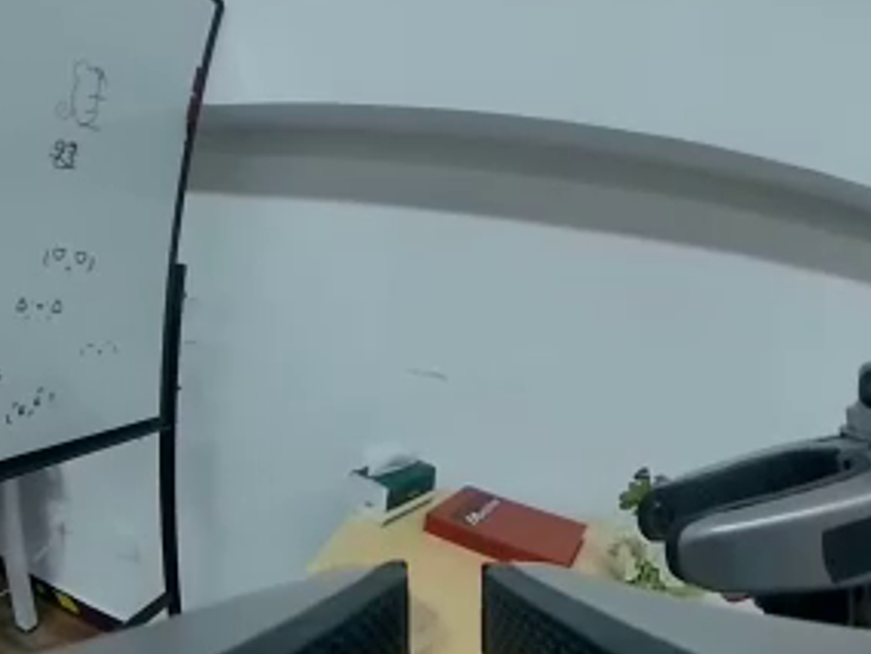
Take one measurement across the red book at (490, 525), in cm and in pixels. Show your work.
Physical span ≈ 24.6 cm
Edge pixels: (436, 507), (576, 553)
Span in pixels = √((576 - 436)² + (553 - 507)²) = 147 px
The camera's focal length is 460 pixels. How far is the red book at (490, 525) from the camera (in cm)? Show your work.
Distance = focal length · physical span / span in pixels = 460 · 24.6 / 147 = 77.0 cm
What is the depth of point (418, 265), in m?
0.934
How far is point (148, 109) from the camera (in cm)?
68.2
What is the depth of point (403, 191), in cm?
92.7
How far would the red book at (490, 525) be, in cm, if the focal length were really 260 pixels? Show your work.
Distance = focal length · physical span / span in pixels = 260 · 24.6 / 147 = 43.5 cm
